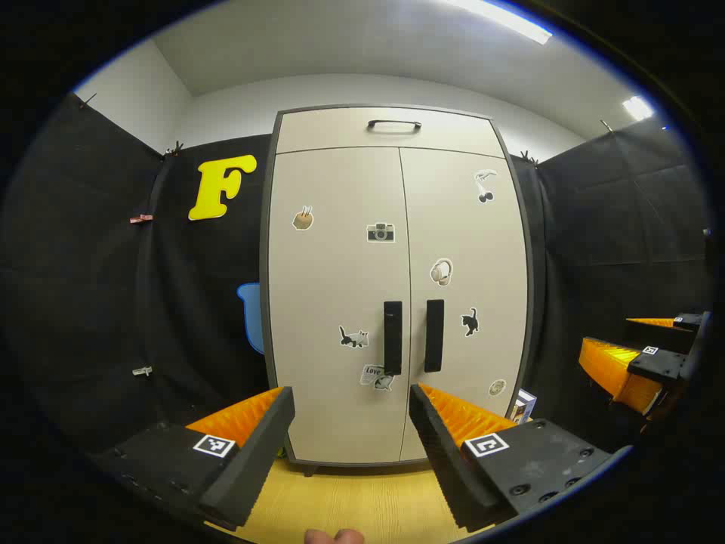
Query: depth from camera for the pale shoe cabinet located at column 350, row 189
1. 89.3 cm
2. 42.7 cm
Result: 2
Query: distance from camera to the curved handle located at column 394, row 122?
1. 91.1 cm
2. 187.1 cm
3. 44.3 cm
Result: 3
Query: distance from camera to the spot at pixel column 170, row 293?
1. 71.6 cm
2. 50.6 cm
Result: 1
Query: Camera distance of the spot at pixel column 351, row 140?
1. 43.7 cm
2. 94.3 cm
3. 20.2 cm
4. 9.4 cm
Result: 1
